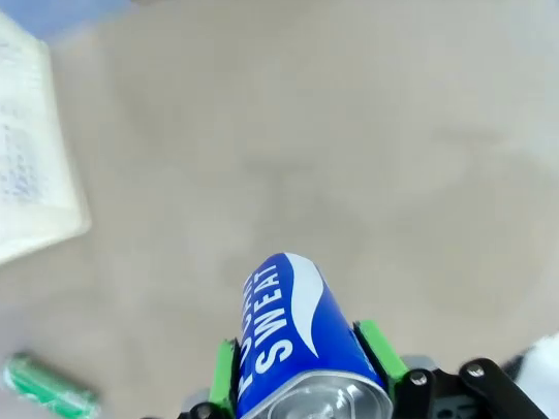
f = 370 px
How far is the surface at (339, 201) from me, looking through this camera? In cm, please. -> 43
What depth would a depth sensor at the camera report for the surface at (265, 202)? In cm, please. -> 43
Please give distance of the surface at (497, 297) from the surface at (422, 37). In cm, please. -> 37
